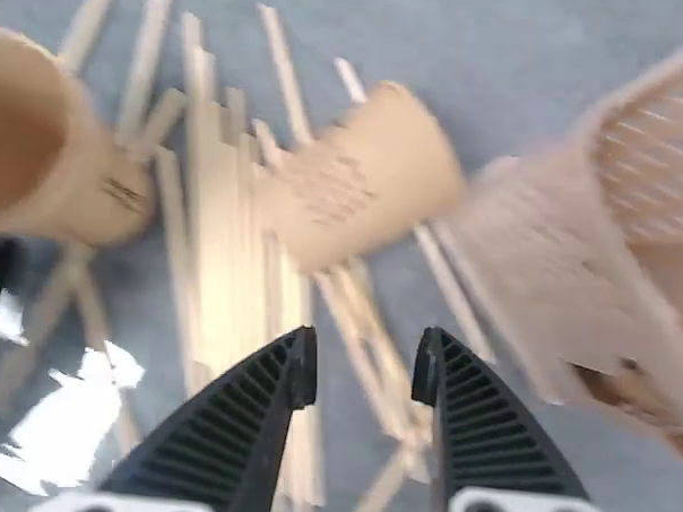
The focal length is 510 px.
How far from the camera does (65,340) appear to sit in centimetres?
29.1

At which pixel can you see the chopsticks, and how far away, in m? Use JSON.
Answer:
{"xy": [235, 284], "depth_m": 0.293}

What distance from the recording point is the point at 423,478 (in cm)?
30.1

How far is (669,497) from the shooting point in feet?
1.02

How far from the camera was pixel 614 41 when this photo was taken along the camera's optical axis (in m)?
0.33

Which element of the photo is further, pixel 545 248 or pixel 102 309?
pixel 102 309

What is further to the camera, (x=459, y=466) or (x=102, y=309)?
(x=102, y=309)

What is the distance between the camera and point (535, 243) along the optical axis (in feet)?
0.71

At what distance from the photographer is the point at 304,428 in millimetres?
294

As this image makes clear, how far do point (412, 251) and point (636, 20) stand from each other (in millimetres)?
207

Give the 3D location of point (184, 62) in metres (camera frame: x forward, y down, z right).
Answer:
(0.309, -0.115, -0.093)

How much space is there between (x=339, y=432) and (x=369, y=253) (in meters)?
0.11

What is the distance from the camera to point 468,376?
0.11m

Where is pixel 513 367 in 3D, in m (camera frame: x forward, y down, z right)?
(0.308, 0.067, 0.103)

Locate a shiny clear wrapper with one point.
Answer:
(53, 424)

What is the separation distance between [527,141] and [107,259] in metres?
0.26

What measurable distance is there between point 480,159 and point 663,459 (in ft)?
0.70

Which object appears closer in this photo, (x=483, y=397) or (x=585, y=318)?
(x=483, y=397)

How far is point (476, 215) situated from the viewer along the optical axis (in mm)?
257
